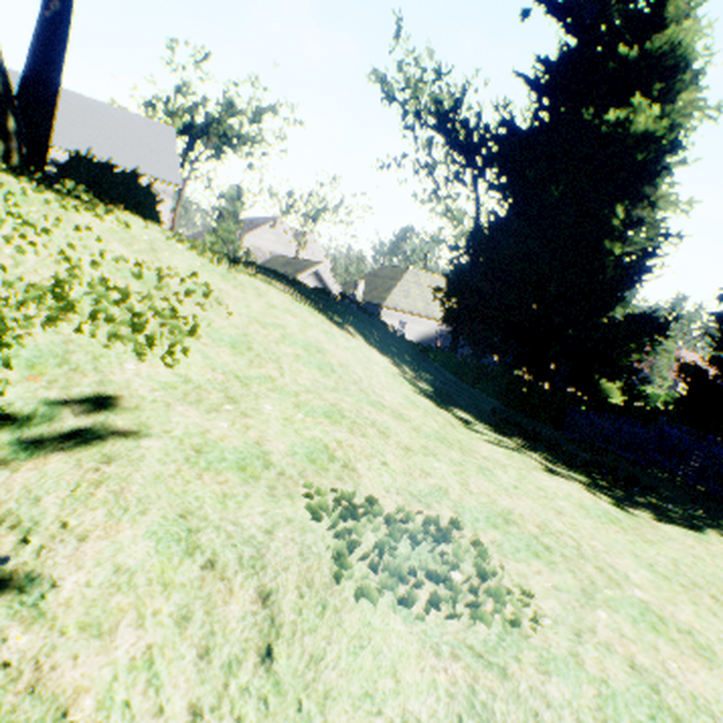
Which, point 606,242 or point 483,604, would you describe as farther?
point 606,242

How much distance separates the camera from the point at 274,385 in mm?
6580

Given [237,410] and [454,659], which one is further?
[237,410]

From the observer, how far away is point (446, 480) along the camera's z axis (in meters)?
5.57

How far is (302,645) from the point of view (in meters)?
2.93

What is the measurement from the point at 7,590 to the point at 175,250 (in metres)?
7.28

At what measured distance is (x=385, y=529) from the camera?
160 inches

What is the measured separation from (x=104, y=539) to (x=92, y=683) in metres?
0.83

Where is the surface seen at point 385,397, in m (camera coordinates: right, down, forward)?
(0.32, 0.50, 8.19)

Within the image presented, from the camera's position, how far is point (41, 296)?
6030 mm

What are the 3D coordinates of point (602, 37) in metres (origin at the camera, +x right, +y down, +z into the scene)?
(12.98, -17.02, 36.71)

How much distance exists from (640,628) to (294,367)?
472 centimetres

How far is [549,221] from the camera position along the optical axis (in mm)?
36140

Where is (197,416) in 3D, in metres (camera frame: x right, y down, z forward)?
(-1.25, 0.45, 5.00)

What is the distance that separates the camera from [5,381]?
14.9 ft

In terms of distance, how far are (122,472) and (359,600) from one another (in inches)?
62.1

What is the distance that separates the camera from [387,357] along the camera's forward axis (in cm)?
1078

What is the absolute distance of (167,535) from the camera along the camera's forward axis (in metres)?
3.16

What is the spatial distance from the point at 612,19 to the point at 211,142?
4491cm

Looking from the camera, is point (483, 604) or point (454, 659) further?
point (483, 604)

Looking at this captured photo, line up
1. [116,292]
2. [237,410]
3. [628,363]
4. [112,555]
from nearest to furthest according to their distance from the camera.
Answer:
[112,555]
[237,410]
[116,292]
[628,363]

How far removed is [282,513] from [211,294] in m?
5.21

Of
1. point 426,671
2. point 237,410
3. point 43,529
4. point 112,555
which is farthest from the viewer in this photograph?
point 237,410
